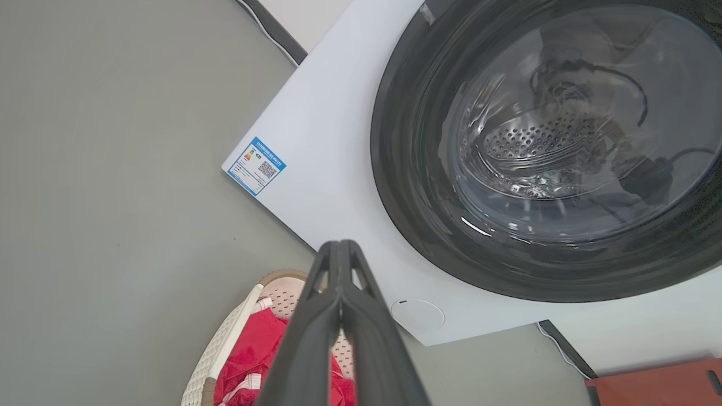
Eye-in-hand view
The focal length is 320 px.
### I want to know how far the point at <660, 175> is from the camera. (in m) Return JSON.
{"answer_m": 0.388}

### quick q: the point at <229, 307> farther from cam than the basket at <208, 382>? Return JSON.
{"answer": true}

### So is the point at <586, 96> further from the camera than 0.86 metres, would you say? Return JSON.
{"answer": false}

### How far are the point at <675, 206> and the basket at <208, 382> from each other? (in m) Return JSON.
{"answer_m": 0.565}

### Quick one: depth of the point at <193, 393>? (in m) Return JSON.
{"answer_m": 0.300}

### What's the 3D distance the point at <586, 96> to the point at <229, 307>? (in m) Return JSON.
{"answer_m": 0.524}

